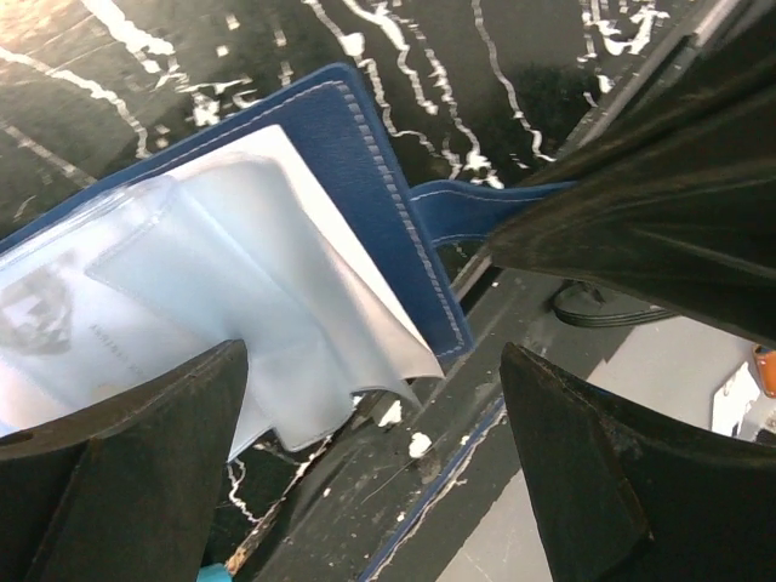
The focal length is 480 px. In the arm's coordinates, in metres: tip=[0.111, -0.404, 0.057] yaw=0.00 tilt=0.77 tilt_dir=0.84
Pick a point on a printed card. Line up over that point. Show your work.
Printed card: pixel (56, 323)
Where the gripper would land: (364, 347)
Offset right in the picture: about -0.081 m
Offset up in the picture: about 0.017 m
Picture right, in the arm's axes = (cos(yaw), sin(yaw)) = (cos(0.00), sin(0.00)) = (1.000, 0.000)
Picture up, in the arm's axes = (-sin(yaw), cos(yaw)) = (0.000, 1.000)
Move = offset right * picture right + offset up * picture up = -0.081 * (1.000, 0.000) + 0.017 * (0.000, 1.000) = (-0.081, 0.017) m
New position = tip + move = (0.111, -0.404) + (-0.081, 0.017) = (0.030, -0.387) m
Length of the move = sqrt((-0.081)^2 + 0.017^2) = 0.083 m
Lined up before moving (within 0.02 m)? 0.083 >= 0.02, so no
